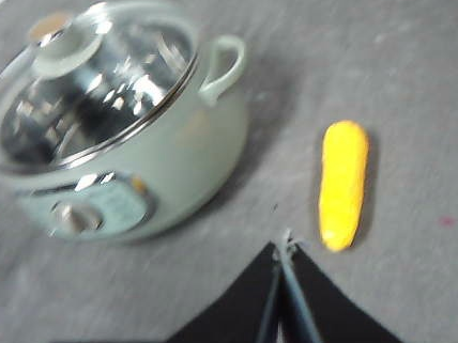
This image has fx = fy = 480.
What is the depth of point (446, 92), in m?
0.493
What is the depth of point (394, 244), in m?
0.409
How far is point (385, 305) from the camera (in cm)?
37.9
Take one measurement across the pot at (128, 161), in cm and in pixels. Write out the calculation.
True span ≈ 24.0 cm
Edge pixels: (37, 225), (192, 21)
Span in the image = √((192 − 37)² + (225 − 21)²) = 256 px
